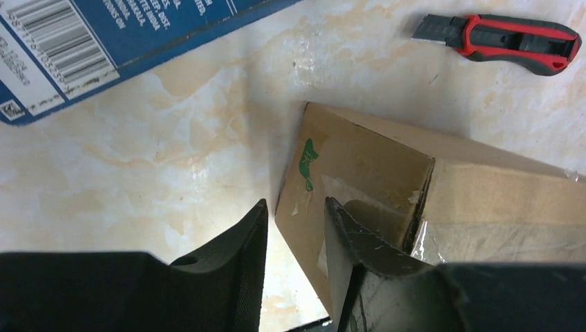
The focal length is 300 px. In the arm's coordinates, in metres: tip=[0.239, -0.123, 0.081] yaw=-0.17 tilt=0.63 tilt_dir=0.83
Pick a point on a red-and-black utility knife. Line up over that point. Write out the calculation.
Red-and-black utility knife: pixel (537, 44)
Spot straight below the gripper: (261, 161)
Gap right in the image ≈ 0.230 m
Gap up in the image ≈ 0.079 m
Image right, in the arm's axes = (cos(yaw), sin(yaw)) = (cos(-0.17), sin(-0.17)) = (0.986, -0.169)
Image up, in the arm's axes = (-sin(yaw), cos(yaw)) = (0.169, 0.986)
Move = gap right × image right + gap up × image up = 0.230 × (0.986, -0.169) + 0.079 × (0.169, 0.986) = (0.240, 0.039) m
Target = tip + move = (0.239, -0.123) + (0.240, 0.039) = (0.479, -0.084) m
Distance to move = √(0.240² + 0.039²) = 0.243 m
Already lined up (within 0.02 m)? 0.243 ≥ 0.02, so no
